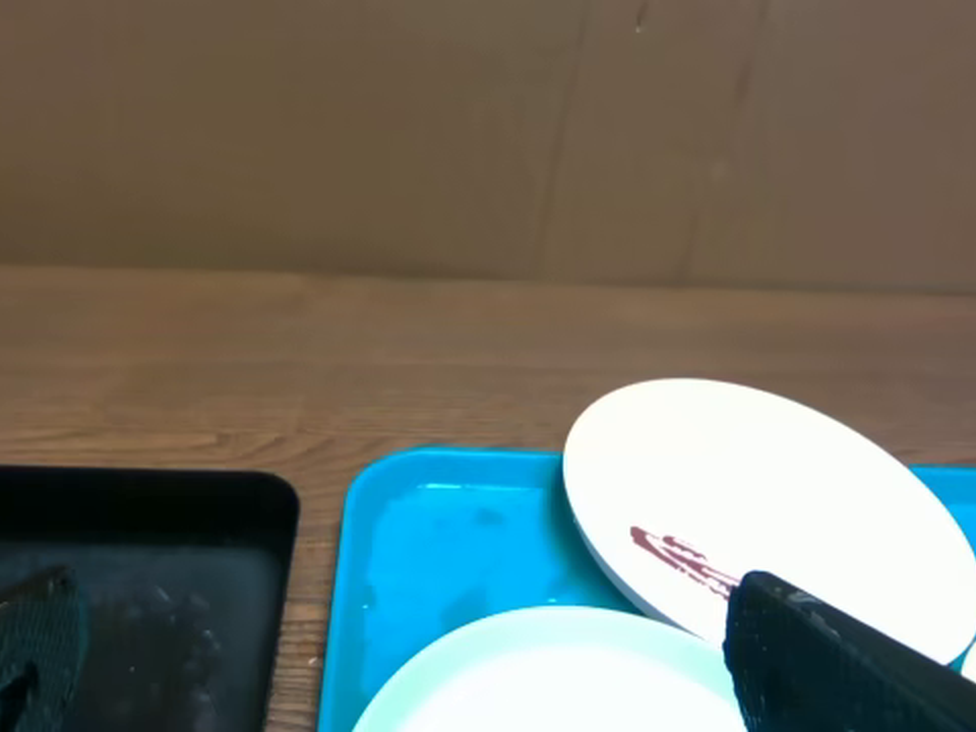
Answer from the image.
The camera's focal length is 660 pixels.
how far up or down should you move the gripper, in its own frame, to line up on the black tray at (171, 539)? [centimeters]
14.0 centimeters down.
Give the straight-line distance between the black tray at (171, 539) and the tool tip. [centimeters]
25.0 centimeters.
